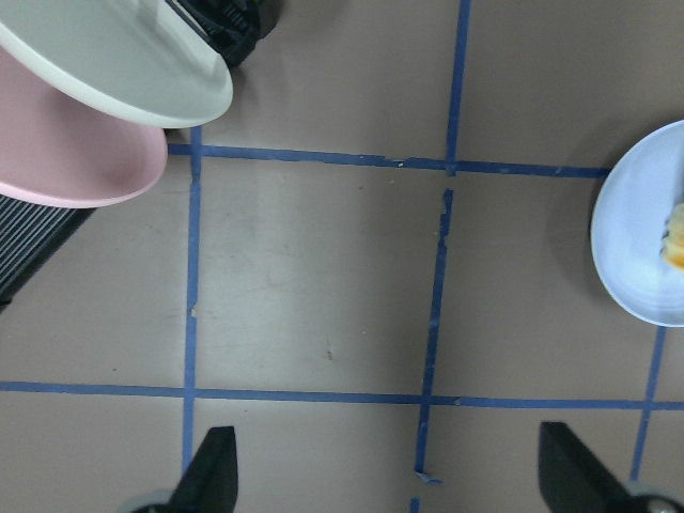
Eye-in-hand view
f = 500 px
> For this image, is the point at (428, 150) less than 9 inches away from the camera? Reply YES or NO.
NO.
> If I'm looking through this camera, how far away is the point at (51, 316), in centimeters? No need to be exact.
48 centimeters.
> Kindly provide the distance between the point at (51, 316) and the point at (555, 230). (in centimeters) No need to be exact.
50 centimeters.
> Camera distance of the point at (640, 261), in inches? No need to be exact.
20 inches.
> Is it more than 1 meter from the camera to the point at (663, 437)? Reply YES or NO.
NO.
